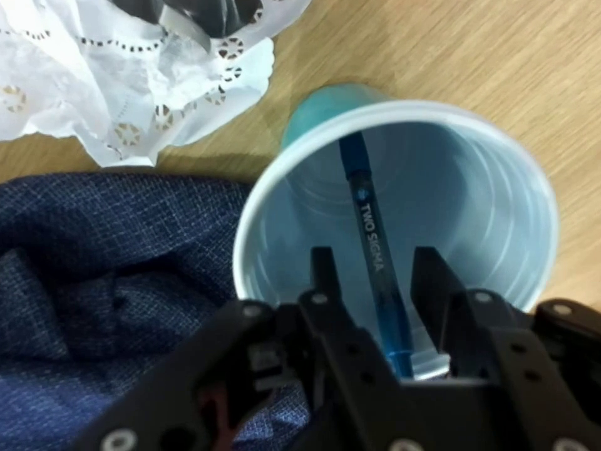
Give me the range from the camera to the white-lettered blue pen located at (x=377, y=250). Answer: 18.2 centimeters
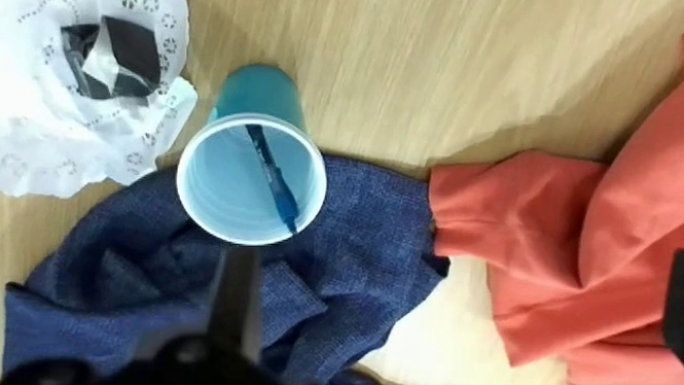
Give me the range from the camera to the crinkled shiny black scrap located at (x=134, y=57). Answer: 53.4 centimeters
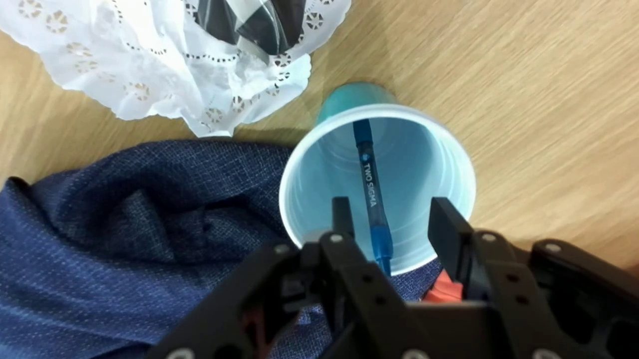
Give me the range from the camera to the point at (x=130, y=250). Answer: 27.1 centimeters
